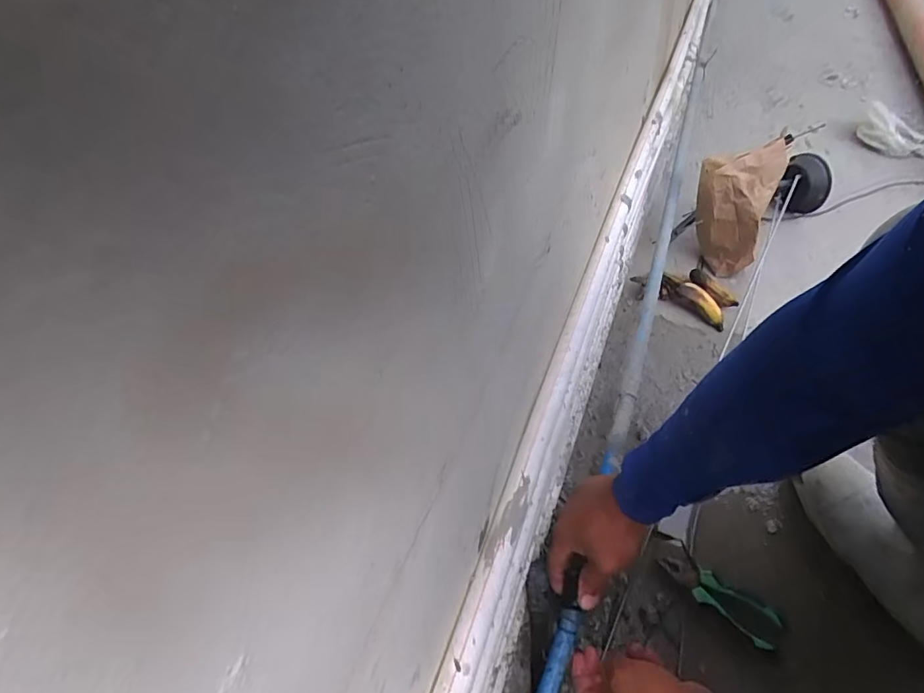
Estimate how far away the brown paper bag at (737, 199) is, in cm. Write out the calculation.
Opposite edges: (777, 138), (727, 278)
Real span parallel to the image plane: about 26.6 cm
Span in the image = sqrt((777 - 727)^2 + (278 - 138)^2) = 149 px
Focal length: about 500 px
Distance = focal length * real span / span in the image = 500 * 26.6 / 149 = 89.3 cm
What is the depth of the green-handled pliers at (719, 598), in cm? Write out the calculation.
Opposite edges: (655, 545), (781, 641)
Real span parallel to the image plane: about 19.3 cm
Span in the image = sqrt((781 - 655)^2 + (641 - 545)^2) = 158 px
Distance = focal length * real span / span in the image = 500 * 19.3 / 158 = 61.1 cm
